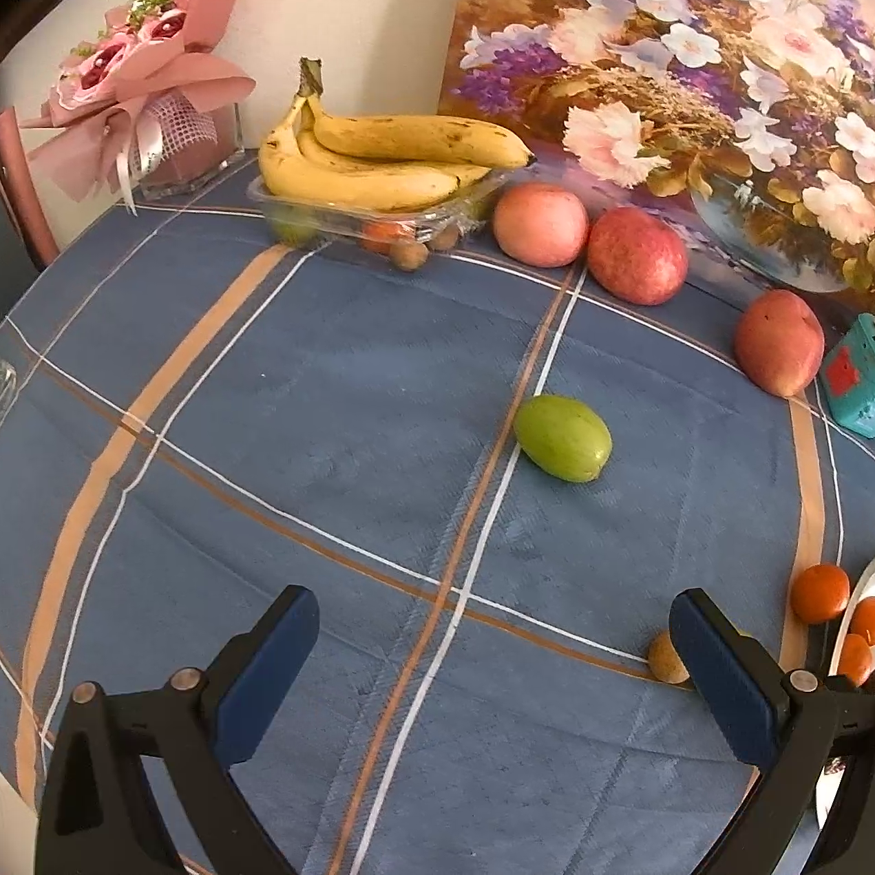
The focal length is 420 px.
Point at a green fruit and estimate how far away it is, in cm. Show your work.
Pixel: (565, 438)
Endpoints: (517, 413), (607, 458)
Span in the image = sqrt((607 - 517)**2 + (458 - 413)**2) = 101 px
Real span ~ 4.9 cm
Distance from the camera = focal length * real span / span in the image = 420 * 4.9 / 101 = 20.4 cm
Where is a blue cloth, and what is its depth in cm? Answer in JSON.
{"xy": [336, 450], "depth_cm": 20.7}
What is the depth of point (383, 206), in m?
0.232
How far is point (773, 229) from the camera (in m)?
0.248
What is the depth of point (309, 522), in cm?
18.8
